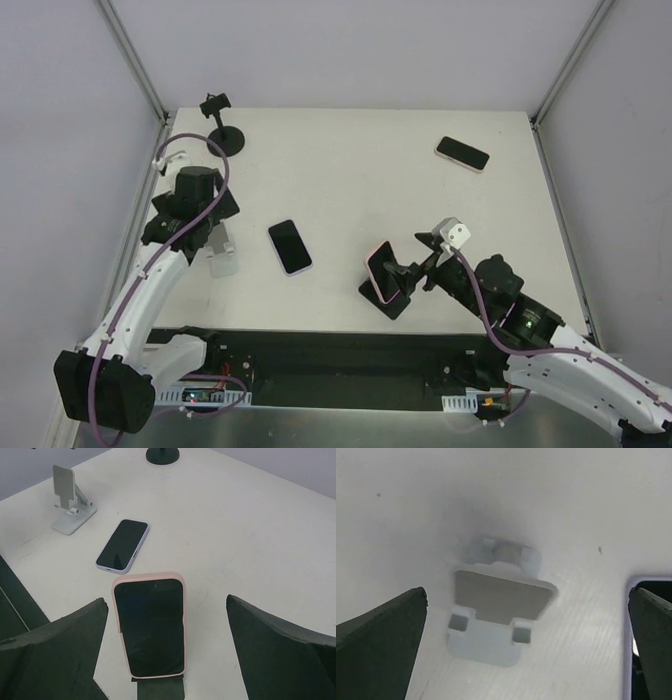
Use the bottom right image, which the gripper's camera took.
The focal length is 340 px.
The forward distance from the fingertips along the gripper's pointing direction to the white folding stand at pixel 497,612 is 4.3 cm.
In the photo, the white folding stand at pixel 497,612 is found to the left of the gripper.
